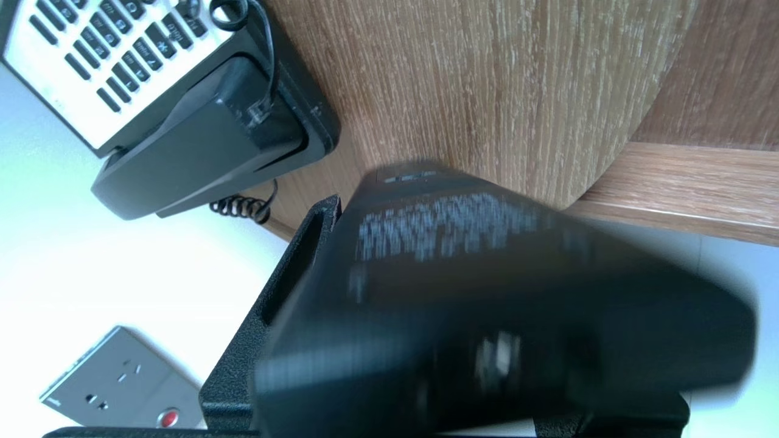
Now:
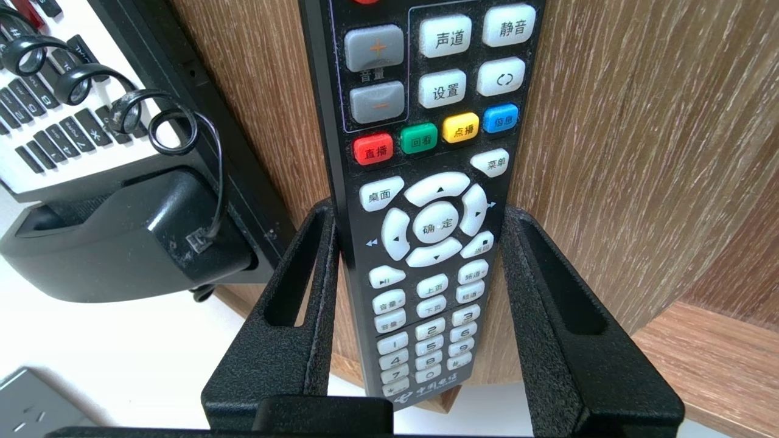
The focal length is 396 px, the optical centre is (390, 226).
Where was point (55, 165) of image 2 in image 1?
[129, 97]
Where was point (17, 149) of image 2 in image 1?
[98, 92]
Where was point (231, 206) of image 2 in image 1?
[281, 83]
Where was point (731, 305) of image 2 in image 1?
[759, 137]
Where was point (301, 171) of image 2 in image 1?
[334, 54]
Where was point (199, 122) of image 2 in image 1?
[246, 10]
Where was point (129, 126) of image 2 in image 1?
[191, 21]
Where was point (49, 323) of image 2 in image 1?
[131, 286]
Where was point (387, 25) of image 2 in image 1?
out of view
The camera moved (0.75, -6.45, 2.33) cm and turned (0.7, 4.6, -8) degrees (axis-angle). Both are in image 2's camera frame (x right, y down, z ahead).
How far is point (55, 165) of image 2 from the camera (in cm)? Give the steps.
Same point in image 1: (129, 97)
Lens distortion: small
With the camera's turn undone = (129, 97) rotated by (-0.7, -4.6, 8) degrees = (104, 56)
Parallax in y = 56 − 165 = -109 px
Pixels from centre = 56 − 226 = -170 px
Depth = (focal length × move down − pixels from centre × move ahead) ÷ parallax = (396 × (-6.45) − (-170) × 2.33) ÷ (-109) = (-2554.2 − (-396.1)) ÷ (-109) = -2158.1 ÷ (-109) = 19.8 cm
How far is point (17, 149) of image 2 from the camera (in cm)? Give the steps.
Same point in image 1: (98, 92)
Lens distortion: small
With the camera's turn undone = (98, 92) rotated by (-0.7, -4.6, 8) degrees = (71, 45)
Parallax in y = 45 − 149 = -104 px
Pixels from centre = 45 − 226 = -181 px
Depth = (focal length × move down − pixels from centre × move ahead) ÷ parallax = (396 × (-6.45) − (-181) × 2.33) ÷ (-104) = (-2554.2 − (-421.73)) ÷ (-104) = -2132.47 ÷ (-104) = 20.5 cm
